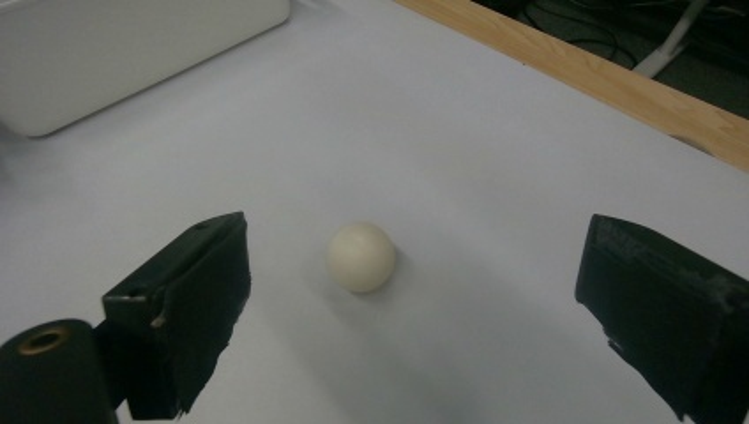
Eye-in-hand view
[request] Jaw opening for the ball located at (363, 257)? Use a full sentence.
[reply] To fit around the ball located at (363, 257), the fingers should spread 40 mm.
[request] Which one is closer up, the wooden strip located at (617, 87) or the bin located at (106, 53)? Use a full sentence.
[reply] Looking at the wooden strip located at (617, 87) and the bin located at (106, 53), what sits nearer the lens is the bin.
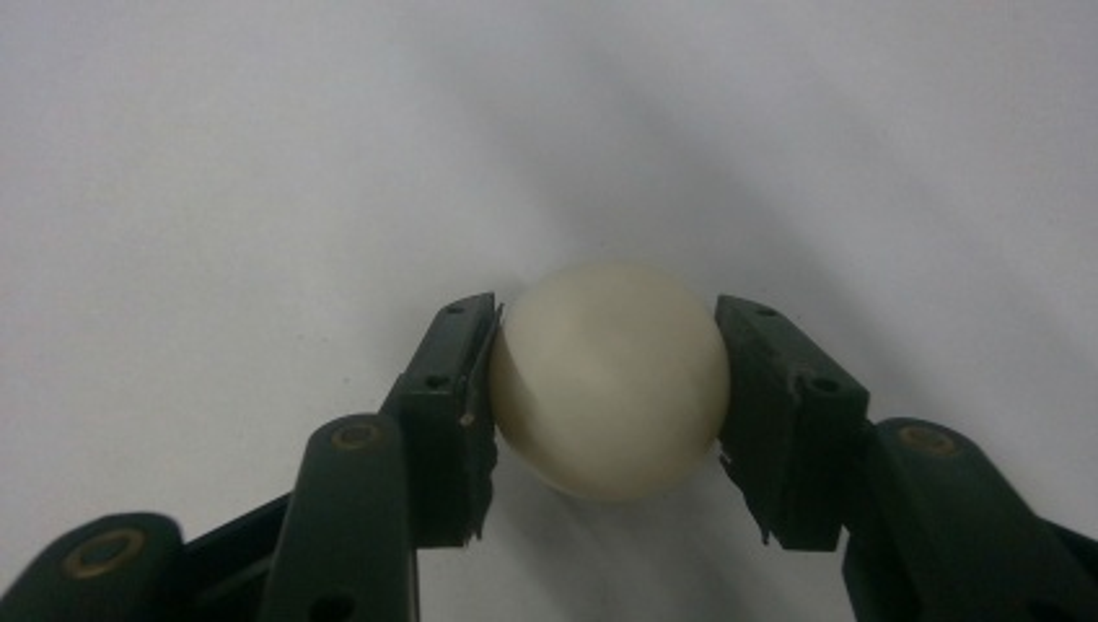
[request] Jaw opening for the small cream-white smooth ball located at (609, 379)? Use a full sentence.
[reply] To fit around the small cream-white smooth ball located at (609, 379), the fingers should spread 33 mm.
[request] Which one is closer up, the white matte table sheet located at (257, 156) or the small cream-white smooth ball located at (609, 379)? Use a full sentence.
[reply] Looking at the white matte table sheet located at (257, 156) and the small cream-white smooth ball located at (609, 379), what sits nearer the lens is the small cream-white smooth ball.
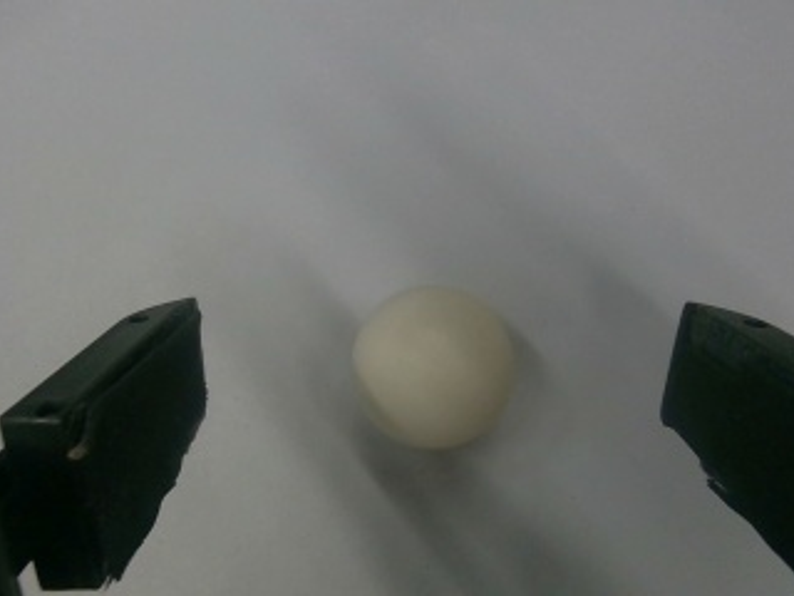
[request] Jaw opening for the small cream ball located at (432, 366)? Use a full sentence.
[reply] To fit around the small cream ball located at (432, 366), the fingers should spread 38 mm.
